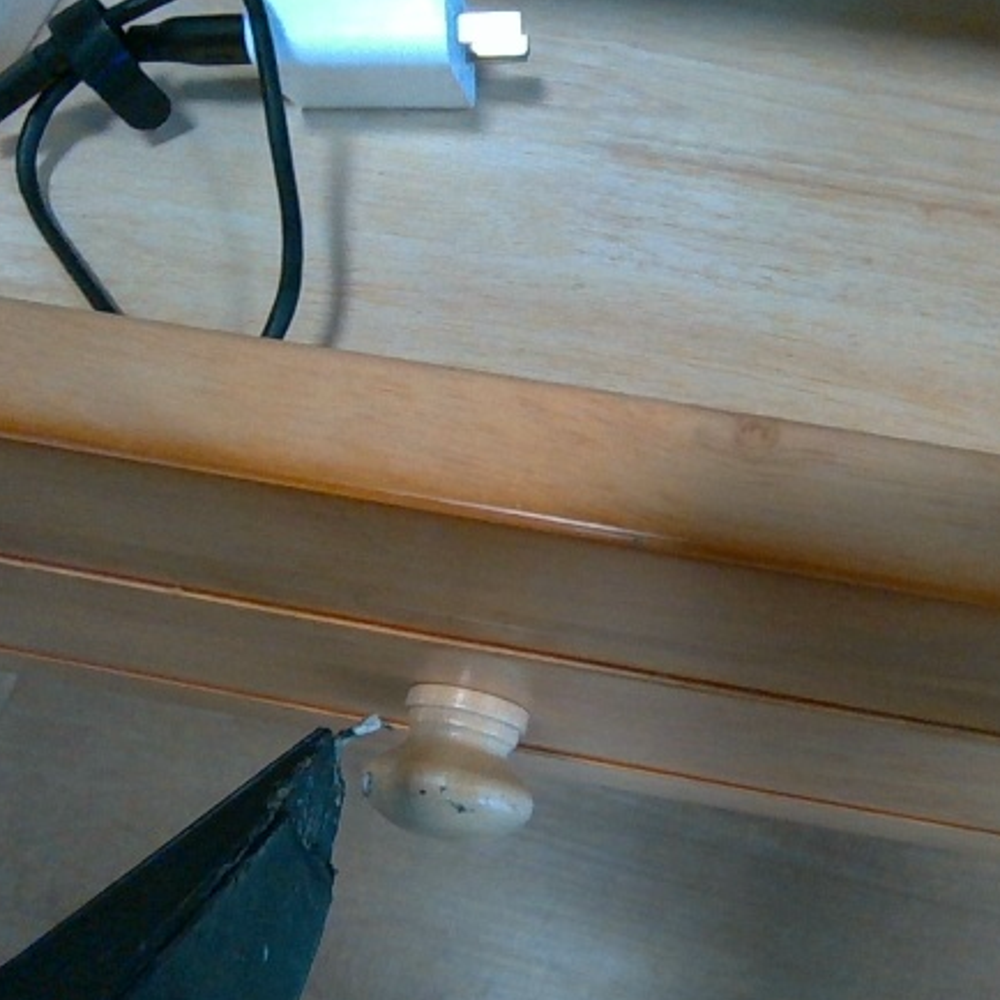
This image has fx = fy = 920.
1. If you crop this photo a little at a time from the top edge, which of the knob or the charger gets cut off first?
the charger
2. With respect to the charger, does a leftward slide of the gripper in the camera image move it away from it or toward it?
toward it
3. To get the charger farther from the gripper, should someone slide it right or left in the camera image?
left
